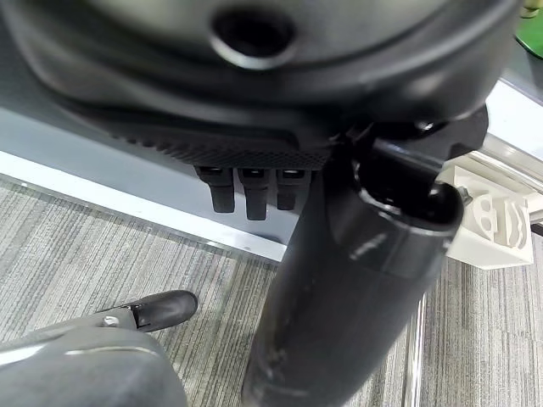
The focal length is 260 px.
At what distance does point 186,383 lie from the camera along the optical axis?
51.6 cm

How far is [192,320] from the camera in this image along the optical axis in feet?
1.81

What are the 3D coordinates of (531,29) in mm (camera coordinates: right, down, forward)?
(218, -163, 217)

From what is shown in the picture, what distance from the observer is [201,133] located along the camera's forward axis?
0.199ft

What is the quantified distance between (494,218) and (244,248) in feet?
2.17

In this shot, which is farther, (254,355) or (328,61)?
(254,355)

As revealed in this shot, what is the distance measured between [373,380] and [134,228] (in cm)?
65.8

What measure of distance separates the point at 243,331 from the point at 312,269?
571 mm

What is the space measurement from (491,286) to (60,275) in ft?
3.66

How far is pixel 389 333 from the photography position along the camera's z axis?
6.7 cm

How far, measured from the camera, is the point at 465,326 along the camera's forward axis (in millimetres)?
710

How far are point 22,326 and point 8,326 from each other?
24 millimetres

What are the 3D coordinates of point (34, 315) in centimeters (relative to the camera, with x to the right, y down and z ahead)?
(-48.0, 19.4, 48.8)

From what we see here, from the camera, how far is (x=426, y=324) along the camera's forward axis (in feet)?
2.25

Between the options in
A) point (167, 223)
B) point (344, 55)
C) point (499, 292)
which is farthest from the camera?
point (499, 292)

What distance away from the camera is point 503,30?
0.134 feet

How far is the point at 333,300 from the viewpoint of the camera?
0.210 feet

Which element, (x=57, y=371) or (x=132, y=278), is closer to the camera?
(x=57, y=371)

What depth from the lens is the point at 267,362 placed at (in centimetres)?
8.5

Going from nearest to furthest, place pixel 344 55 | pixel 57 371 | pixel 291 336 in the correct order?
pixel 344 55 < pixel 291 336 < pixel 57 371

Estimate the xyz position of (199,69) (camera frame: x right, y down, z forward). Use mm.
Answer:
(-16, -28, 50)

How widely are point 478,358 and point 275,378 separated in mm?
869

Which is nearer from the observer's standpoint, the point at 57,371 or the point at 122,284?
the point at 57,371
